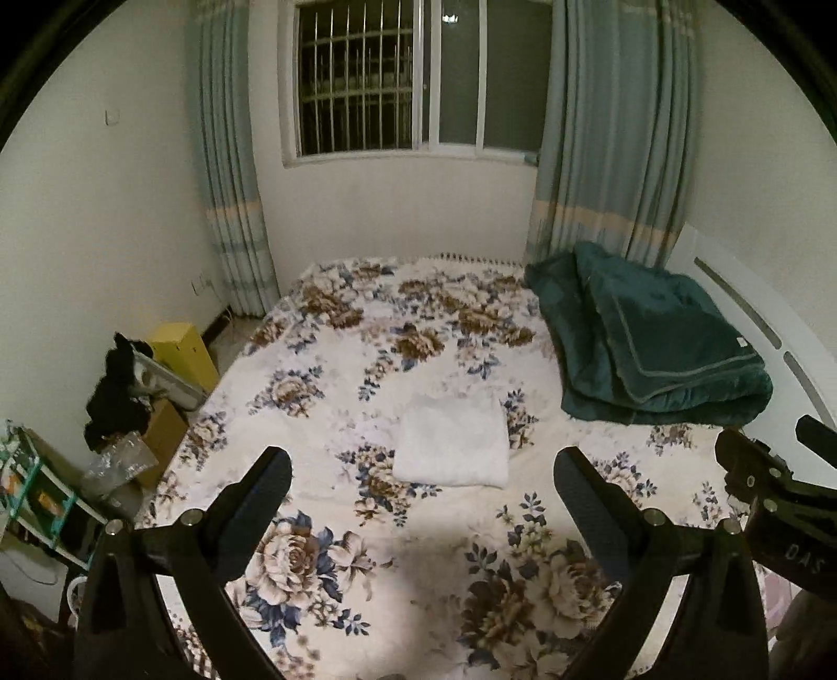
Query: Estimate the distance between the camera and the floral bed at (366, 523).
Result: 58.9 centimeters
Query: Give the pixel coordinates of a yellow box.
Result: (183, 351)
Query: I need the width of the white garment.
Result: 26.2 centimeters
